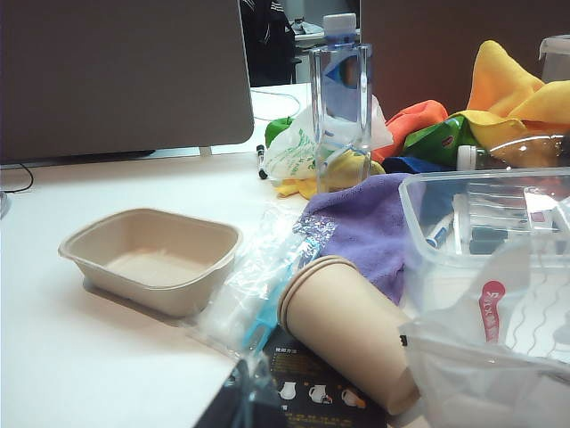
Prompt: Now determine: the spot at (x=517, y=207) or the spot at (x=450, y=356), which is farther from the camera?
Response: The spot at (x=517, y=207)

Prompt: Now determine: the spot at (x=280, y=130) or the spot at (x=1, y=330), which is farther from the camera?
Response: The spot at (x=280, y=130)

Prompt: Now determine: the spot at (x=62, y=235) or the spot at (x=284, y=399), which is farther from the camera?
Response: The spot at (x=62, y=235)

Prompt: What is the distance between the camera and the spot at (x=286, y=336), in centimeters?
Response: Around 33 centimeters

